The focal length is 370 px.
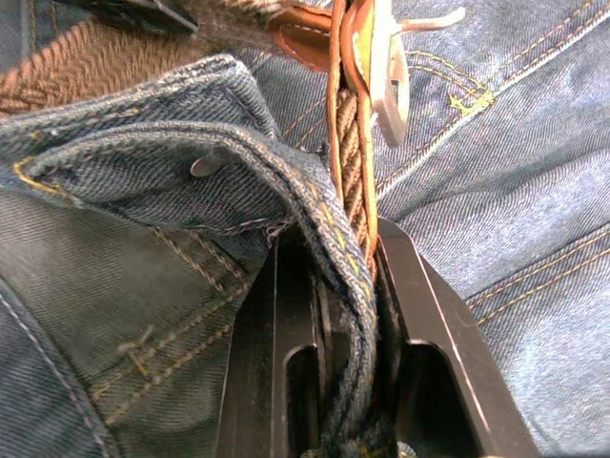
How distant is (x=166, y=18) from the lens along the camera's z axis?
108 millimetres

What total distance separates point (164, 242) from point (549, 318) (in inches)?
4.96

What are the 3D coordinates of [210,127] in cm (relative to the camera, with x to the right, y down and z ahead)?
(-1.7, -1.7, 6.5)

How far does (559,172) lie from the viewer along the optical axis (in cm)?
14.0

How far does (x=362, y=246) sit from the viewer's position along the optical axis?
0.219ft

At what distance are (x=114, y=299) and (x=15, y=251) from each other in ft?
0.106

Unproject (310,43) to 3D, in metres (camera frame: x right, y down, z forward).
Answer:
(0.001, -0.043, 0.088)

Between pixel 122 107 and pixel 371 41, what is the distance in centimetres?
4.7

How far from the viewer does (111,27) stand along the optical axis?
0.364 feet

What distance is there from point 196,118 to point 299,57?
3.6cm

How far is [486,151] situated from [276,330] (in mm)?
123

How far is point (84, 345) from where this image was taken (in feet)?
0.344

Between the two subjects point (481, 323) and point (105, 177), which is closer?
point (105, 177)

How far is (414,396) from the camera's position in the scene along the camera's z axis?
0.193 ft

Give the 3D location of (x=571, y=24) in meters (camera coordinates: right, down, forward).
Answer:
(0.116, -0.088, 0.161)

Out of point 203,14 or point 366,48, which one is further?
point 203,14

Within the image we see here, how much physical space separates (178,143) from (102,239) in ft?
0.206

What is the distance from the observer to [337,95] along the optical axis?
0.071 metres

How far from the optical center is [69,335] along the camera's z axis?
0.345 feet

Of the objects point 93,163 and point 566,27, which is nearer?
point 93,163

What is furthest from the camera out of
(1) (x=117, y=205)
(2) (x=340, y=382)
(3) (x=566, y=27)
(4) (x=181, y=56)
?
(3) (x=566, y=27)

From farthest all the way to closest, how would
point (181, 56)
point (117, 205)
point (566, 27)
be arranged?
1. point (566, 27)
2. point (181, 56)
3. point (117, 205)

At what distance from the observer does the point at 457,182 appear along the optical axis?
0.137 meters
